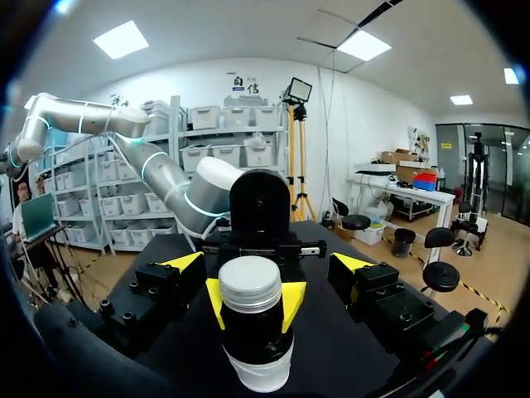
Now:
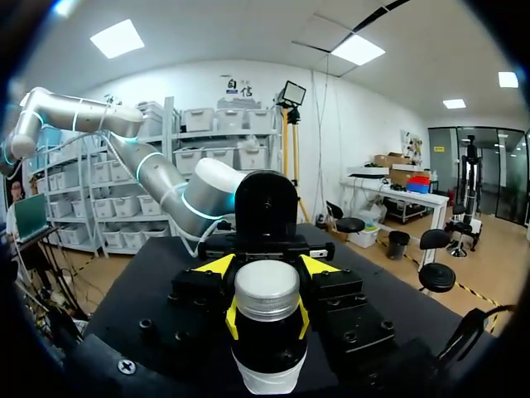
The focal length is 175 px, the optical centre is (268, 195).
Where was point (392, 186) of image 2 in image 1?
[398, 184]
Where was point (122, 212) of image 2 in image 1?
[130, 210]
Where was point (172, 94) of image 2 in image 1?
[178, 92]
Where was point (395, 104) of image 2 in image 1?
[402, 101]
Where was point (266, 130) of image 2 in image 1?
[272, 127]
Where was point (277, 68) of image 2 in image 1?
[283, 64]
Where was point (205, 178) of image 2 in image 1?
[206, 177]
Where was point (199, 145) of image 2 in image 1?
[206, 143]
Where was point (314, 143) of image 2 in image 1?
[321, 140]
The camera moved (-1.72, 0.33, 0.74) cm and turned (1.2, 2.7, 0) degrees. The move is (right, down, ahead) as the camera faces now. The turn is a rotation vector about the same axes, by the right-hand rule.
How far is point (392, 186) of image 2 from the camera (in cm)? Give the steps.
Match in image 1: (398, 184)
Lens distortion: too large to triangulate
Estimated depth: about 161.6 cm
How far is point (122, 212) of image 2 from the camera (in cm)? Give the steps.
Match in image 1: (130, 210)
Lens distortion: too large to triangulate
Estimated depth: about 133.9 cm
